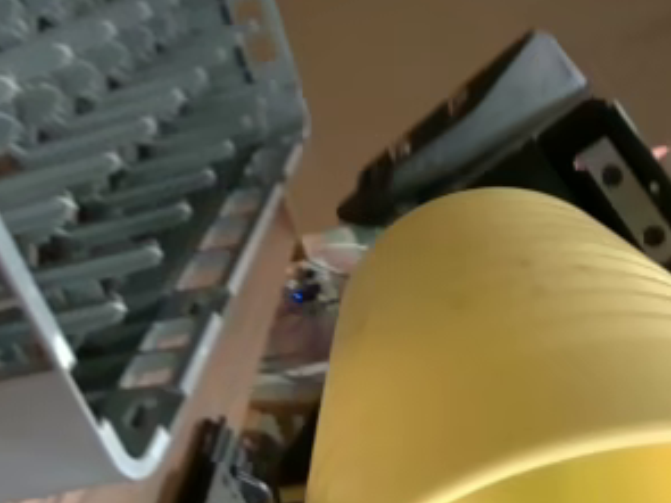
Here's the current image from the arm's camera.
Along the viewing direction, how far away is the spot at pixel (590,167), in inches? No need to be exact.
It's roughly 8 inches from the lens.

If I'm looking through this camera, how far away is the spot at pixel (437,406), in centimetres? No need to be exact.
Around 7 centimetres.

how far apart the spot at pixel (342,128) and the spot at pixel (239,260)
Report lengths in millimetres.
~427 millimetres

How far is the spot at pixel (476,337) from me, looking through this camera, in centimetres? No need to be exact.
The spot at pixel (476,337) sits about 8 centimetres away.

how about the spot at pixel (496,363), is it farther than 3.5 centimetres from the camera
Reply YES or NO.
YES

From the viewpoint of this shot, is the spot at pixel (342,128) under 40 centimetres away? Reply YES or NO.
NO

